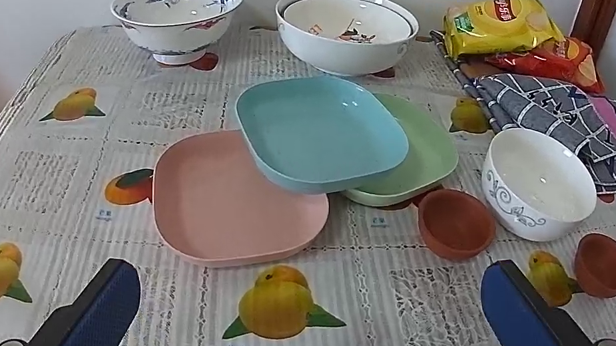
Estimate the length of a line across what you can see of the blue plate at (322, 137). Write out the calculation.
True size ≈ 14.2 cm
Edges: (246, 143), (400, 124)
Size in pixels = √((400 − 246)² + (143 − 124)²) = 155 px
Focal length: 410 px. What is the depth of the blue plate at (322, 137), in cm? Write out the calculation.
Depth = focal length × true size / size in pixels = 410 × 14.2 / 155 = 37.6 cm
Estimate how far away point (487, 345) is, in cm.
27.1
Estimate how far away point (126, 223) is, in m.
0.327
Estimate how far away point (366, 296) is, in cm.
30.3
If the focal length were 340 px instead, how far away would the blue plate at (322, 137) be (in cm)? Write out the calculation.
Depth = focal length × true size / size in pixels = 340 × 14.2 / 155 = 31.1 cm
